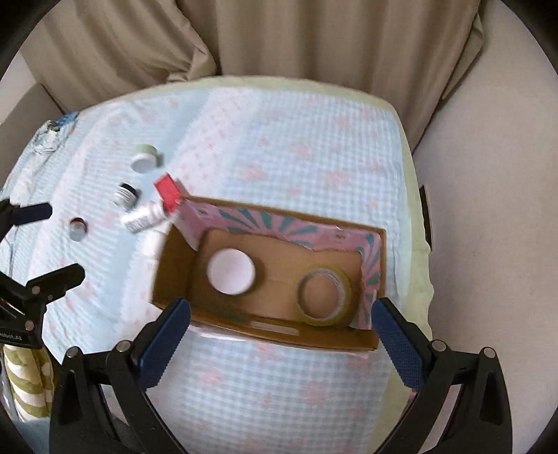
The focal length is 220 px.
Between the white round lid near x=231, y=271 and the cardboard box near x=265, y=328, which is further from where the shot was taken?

The white round lid is the more distant one.

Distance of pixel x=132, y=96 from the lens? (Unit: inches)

Maybe 23 in.

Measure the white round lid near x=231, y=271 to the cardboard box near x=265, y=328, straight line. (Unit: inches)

It comes to 4 in.

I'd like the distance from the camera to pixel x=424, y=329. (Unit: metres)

It's 0.31 m away.

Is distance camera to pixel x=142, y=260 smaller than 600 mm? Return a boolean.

True

